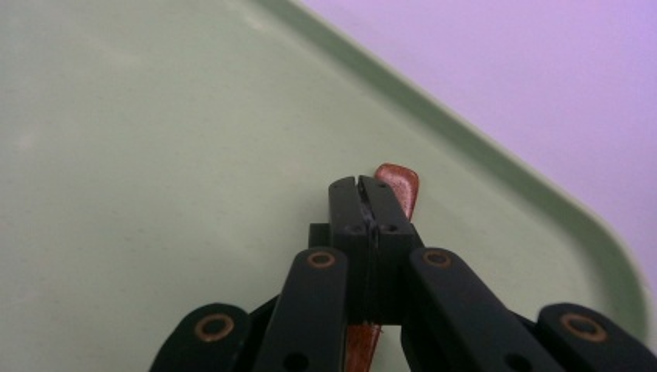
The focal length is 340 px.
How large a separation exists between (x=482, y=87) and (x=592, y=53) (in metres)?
0.056

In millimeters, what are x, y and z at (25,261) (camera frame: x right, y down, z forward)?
(-101, 25, 112)

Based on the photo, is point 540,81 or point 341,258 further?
point 540,81

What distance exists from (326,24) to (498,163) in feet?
0.282

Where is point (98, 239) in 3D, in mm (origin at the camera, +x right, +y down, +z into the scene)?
(-79, 18, 114)

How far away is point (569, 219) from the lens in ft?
0.378

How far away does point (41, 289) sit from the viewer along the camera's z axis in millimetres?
109

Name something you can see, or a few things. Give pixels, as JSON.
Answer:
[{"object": "wooden spoon", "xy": [397, 188]}]

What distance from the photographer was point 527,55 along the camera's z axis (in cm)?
14.9

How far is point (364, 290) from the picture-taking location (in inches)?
2.85

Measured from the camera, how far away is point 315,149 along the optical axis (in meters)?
0.127

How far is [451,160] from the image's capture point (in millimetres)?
127

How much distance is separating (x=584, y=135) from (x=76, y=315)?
19.7 centimetres

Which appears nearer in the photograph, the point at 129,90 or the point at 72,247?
the point at 72,247

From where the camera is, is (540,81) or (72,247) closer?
(72,247)

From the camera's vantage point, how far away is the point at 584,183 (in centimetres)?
12.9

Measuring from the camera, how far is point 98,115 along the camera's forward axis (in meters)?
0.130

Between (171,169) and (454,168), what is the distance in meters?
0.105
